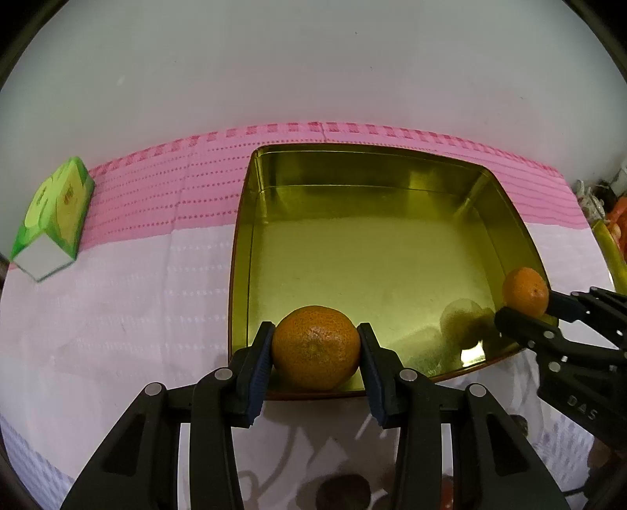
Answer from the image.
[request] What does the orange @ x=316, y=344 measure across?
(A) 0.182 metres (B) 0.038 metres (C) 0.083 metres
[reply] B
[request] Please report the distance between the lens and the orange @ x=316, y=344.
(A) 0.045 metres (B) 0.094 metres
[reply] B
